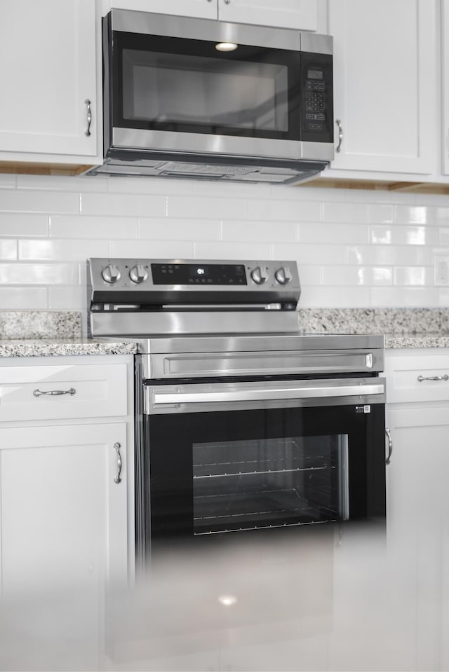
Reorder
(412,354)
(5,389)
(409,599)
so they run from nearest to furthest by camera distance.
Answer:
(409,599), (5,389), (412,354)

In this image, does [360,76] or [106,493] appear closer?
[106,493]

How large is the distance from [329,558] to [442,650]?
1170 mm

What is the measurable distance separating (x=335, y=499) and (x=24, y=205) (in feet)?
4.84

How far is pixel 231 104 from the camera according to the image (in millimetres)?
2736

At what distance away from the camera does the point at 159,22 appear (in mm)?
2617

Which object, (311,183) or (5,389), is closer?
(5,389)

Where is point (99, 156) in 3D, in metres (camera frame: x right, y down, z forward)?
(-0.41, -0.59, 2.62)

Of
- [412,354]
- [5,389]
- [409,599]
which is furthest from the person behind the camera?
[412,354]

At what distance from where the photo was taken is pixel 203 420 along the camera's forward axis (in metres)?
2.37

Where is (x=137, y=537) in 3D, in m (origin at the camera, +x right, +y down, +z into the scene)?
(-0.26, 0.60, 2.39)

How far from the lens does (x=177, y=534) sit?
7.63 feet

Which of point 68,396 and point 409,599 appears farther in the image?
point 68,396

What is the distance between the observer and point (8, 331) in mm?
2779

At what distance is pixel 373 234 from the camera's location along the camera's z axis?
3.28 metres

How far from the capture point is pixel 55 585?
216cm

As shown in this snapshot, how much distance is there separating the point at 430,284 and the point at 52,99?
1726 mm

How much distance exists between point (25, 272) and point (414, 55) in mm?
1632

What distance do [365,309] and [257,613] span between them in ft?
6.41

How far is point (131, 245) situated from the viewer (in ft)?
9.70

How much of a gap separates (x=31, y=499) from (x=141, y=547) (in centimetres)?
35

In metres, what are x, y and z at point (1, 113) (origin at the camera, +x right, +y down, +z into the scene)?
(-0.70, -0.70, 2.50)

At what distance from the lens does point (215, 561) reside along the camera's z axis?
2.33 metres
